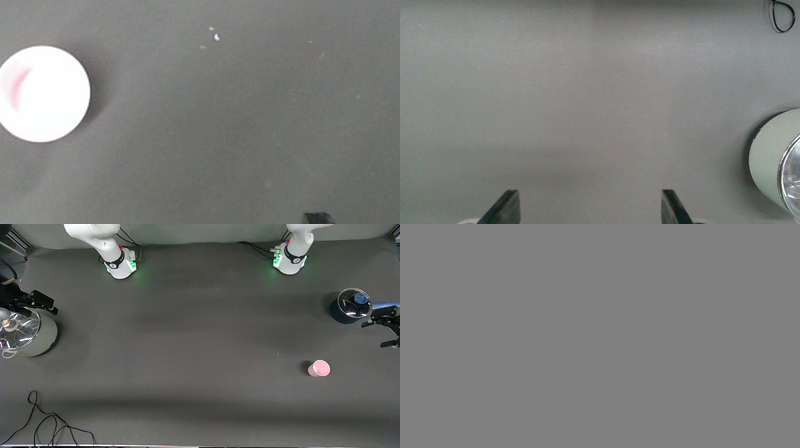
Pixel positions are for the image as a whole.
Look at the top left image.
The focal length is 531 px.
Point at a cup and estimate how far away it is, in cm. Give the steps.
Location: (41, 95)
Edge pixels: (41, 45), (41, 142)
Apparent size = 142 − 45 = 97 px
Physical size ≈ 8.2 cm
Depth = focal length × physical size / apparent size = 531 × 8.2 / 97 = 44.9 cm
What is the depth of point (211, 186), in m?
0.547
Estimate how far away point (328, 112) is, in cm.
59.1
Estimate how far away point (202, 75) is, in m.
0.554
